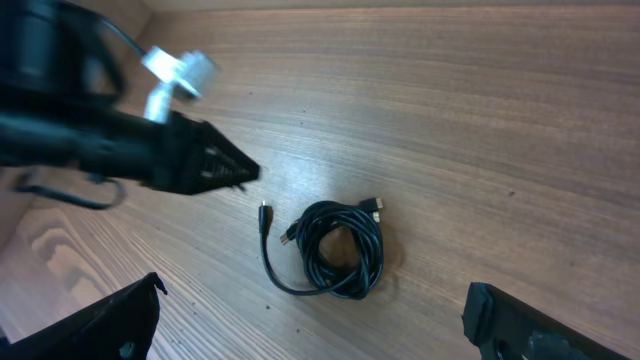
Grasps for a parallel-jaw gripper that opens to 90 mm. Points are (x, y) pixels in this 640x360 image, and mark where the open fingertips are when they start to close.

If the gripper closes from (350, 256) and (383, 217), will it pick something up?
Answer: Yes

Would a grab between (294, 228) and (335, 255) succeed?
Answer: Yes

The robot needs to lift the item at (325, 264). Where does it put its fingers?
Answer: [[342, 201], [344, 237]]

